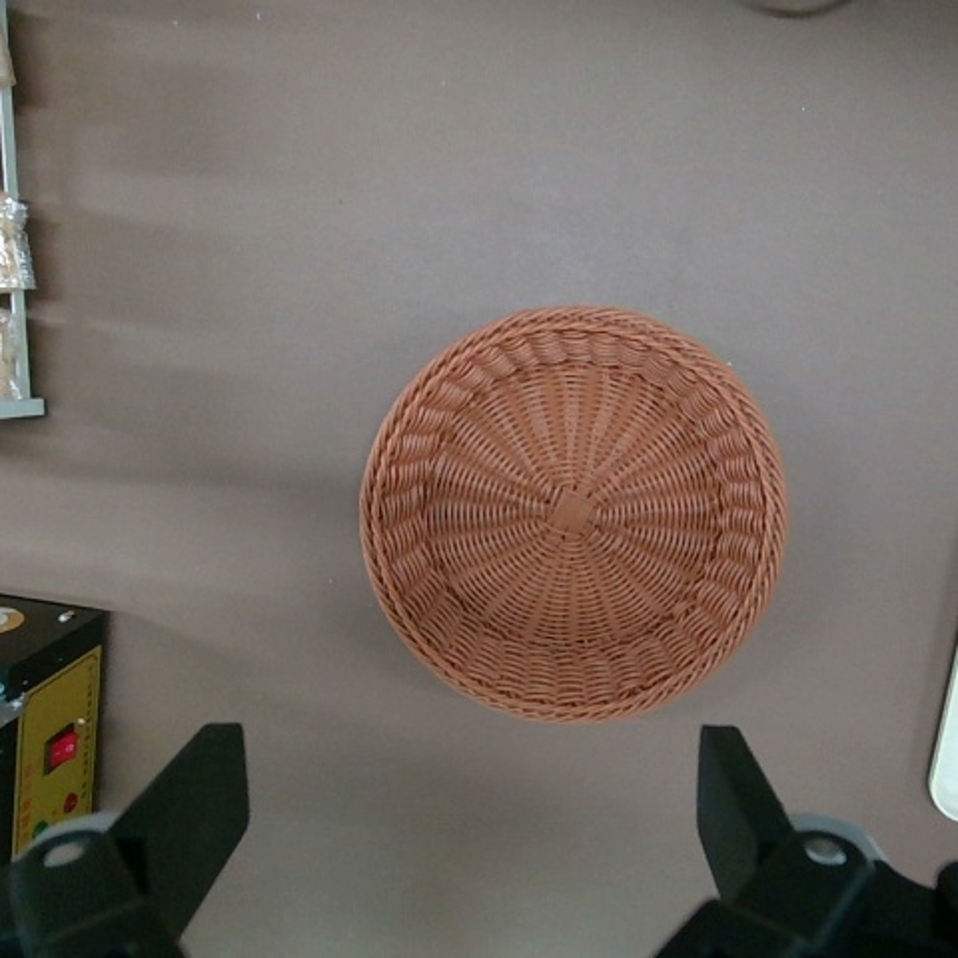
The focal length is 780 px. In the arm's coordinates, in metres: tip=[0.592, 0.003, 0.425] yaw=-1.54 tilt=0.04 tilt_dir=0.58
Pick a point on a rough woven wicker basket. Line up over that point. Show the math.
Rough woven wicker basket: at (571, 511)
Spot straight below the gripper: (527, 485)
Error right in the picture ≈ 0.033 m
Error up in the picture ≈ -0.020 m
Picture right, in the arm's axes = (cos(yaw), sin(yaw)) = (cos(-1.54), sin(-1.54)) = (0.031, -1.000)
Picture up, in the arm's axes = (-sin(yaw), cos(yaw)) = (1.000, 0.031)
Move = error right × picture right + error up × picture up = 0.033 × (0.031, -1.000) + (-0.020) × (1.000, 0.031) = (-0.019, -0.034) m
Goal = tip + move = (0.592, 0.003) + (-0.019, -0.034) = (0.573, -0.031) m
Length of the move = √((-0.019)² + (-0.034)²) = 0.039 m
Lined up already (within 0.02 m)? 0.039 ≥ 0.02, so no
